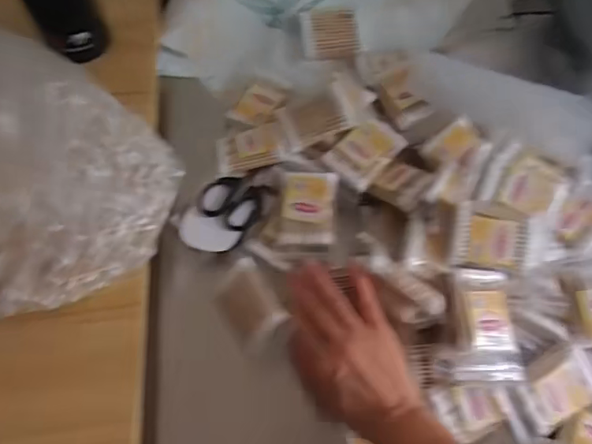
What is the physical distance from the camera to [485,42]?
663 millimetres

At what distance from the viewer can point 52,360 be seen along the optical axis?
49.0cm

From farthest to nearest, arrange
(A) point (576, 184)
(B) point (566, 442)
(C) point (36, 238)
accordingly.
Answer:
1. (A) point (576, 184)
2. (B) point (566, 442)
3. (C) point (36, 238)

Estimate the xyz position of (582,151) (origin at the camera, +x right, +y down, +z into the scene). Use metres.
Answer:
(0.280, -0.069, 0.520)

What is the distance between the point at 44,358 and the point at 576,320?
18.70 inches

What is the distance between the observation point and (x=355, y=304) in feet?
1.53

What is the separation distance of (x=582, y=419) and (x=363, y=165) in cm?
30.0

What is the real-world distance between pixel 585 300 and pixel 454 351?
13.0 centimetres

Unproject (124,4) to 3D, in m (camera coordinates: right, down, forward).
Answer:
(-0.191, -0.243, 0.603)

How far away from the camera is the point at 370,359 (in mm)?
433

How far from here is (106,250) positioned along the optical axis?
1.435 ft

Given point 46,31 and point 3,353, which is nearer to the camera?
point 3,353

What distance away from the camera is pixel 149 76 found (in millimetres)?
575

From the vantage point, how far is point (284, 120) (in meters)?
0.56

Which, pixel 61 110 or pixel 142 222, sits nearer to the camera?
pixel 61 110

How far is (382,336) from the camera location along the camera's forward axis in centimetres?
45.0

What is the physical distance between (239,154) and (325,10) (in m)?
0.20

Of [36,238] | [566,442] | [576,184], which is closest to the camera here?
[36,238]

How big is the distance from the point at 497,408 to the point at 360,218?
219 mm

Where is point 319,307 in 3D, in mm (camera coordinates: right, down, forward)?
(20, 72, 454)

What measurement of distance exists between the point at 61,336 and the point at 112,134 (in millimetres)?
193

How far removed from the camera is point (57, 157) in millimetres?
398

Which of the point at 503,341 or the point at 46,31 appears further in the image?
the point at 46,31
